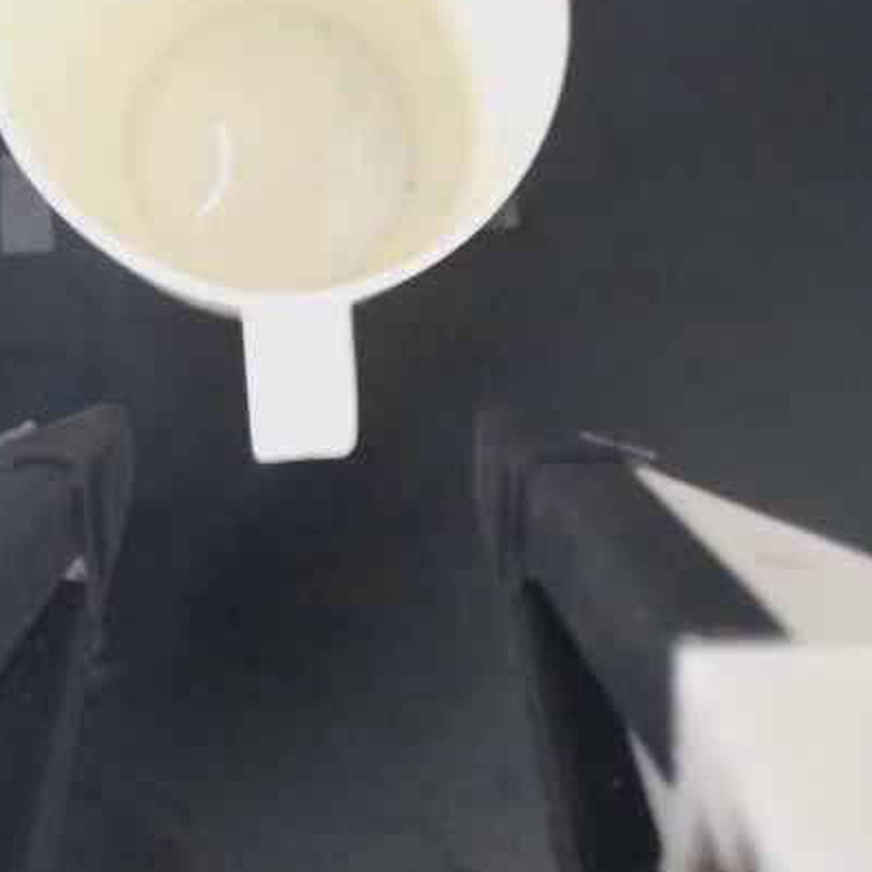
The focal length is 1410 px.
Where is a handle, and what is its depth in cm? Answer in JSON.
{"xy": [301, 371], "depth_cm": 19.8}
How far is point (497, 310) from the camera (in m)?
0.272
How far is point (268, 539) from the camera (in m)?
0.269
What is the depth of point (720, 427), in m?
0.272
